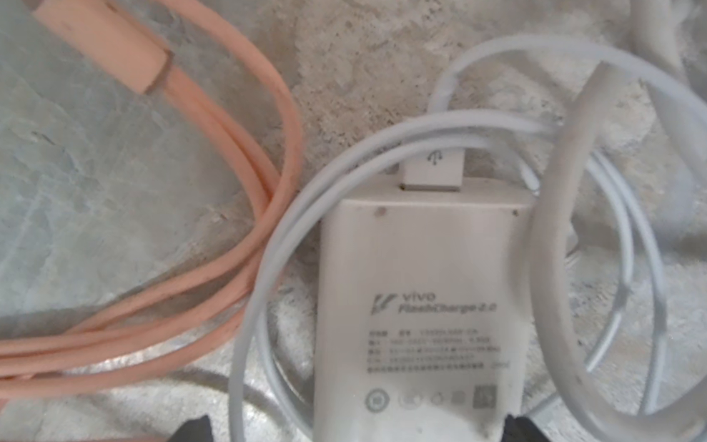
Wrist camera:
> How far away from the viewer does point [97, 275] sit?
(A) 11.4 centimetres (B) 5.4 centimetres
(A) 11.4 centimetres
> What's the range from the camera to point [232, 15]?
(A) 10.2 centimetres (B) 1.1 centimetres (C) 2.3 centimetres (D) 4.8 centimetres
(A) 10.2 centimetres
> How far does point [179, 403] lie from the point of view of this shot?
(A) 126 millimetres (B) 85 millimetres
(A) 126 millimetres
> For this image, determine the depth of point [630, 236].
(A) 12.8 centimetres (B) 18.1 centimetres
(A) 12.8 centimetres
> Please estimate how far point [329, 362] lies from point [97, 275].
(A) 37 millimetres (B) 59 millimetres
(B) 59 millimetres
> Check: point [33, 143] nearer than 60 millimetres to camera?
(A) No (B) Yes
(A) No
